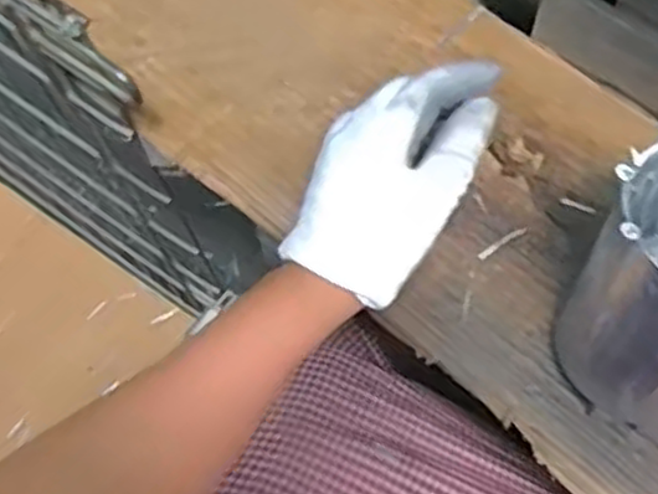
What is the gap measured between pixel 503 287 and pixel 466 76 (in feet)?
0.388

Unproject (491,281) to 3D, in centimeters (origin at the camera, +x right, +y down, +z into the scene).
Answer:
(9.0, 1.9, 47.9)

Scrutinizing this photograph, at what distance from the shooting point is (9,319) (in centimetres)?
104.1

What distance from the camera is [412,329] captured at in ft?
1.538

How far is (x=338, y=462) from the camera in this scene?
61.8 centimetres

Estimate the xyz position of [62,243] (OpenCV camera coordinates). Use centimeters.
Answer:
(-32.4, -0.3, 106.4)

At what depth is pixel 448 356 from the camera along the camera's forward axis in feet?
1.521

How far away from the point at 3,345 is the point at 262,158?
65.0 cm

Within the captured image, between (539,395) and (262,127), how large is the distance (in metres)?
0.226

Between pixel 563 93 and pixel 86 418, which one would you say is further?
pixel 563 93

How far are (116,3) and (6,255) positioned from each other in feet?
1.957

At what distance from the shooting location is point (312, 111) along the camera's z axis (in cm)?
53.2

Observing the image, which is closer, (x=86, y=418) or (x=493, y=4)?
(x=86, y=418)

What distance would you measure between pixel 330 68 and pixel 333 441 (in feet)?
0.875

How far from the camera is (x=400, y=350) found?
2.723 feet

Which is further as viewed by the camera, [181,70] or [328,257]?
[181,70]

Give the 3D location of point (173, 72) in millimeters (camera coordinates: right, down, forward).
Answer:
(-95, -106, 538)

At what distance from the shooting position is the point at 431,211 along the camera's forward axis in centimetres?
42.9

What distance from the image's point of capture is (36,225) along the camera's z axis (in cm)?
108.0

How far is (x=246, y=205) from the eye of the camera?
50.8 cm

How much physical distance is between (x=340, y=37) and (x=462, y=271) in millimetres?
168
